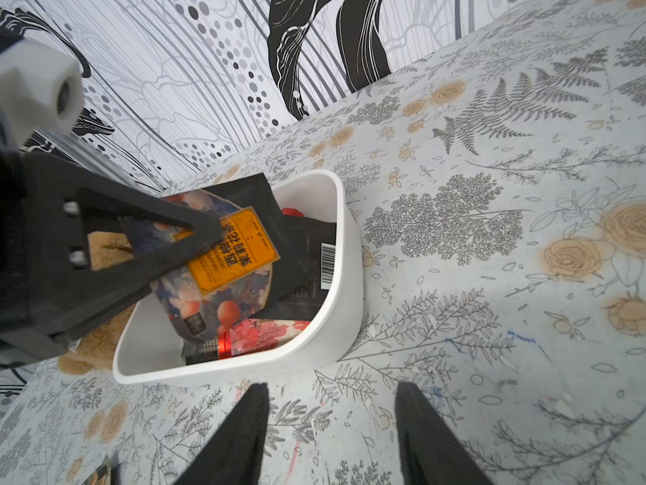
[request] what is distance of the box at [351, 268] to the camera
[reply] ~19.1 cm
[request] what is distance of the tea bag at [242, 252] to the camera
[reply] ~17.1 cm
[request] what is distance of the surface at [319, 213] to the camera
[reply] ~28.1 cm
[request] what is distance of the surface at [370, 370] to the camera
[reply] ~19.2 cm
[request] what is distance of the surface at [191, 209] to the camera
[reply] ~15.6 cm
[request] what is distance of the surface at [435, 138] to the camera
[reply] ~29.0 cm
